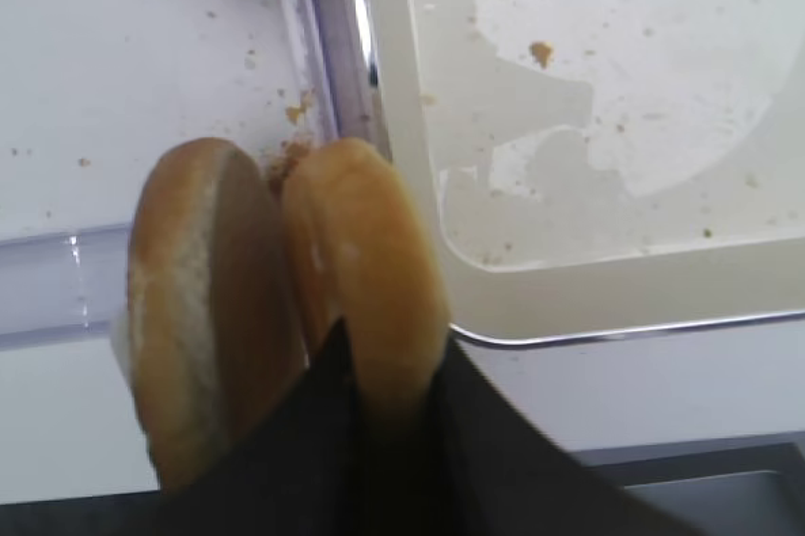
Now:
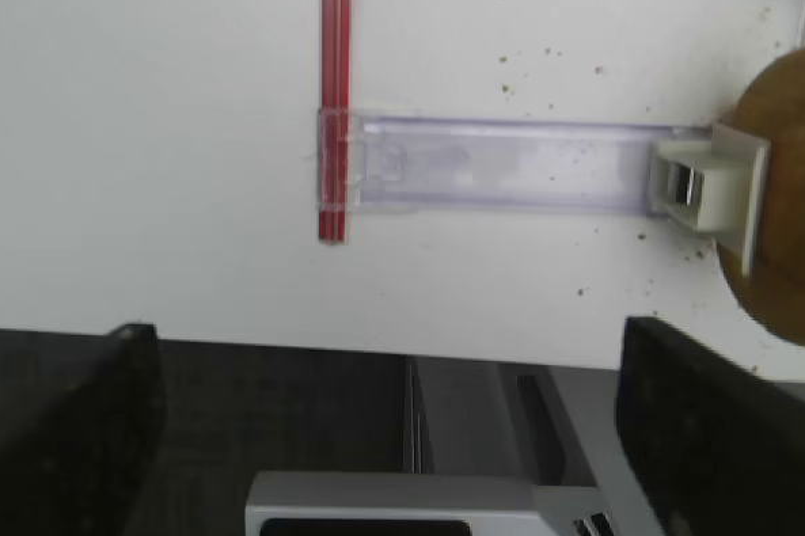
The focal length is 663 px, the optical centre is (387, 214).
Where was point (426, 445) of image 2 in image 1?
hidden
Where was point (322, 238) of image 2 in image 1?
out of view
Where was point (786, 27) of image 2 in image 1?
[282, 69]
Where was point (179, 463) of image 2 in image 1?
hidden
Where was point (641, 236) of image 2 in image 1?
hidden
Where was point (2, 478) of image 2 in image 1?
on the gripper
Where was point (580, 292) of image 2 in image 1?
hidden
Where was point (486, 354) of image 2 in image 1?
[103, 490]
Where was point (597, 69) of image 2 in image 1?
[81, 162]
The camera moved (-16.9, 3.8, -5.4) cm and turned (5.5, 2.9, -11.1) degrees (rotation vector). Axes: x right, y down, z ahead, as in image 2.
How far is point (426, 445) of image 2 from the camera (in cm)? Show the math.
In image 1: hidden, so can't triangulate
Depth: about 75.5 cm
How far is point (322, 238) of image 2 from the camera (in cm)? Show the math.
In image 1: out of view, so can't triangulate
Depth: about 26.1 cm
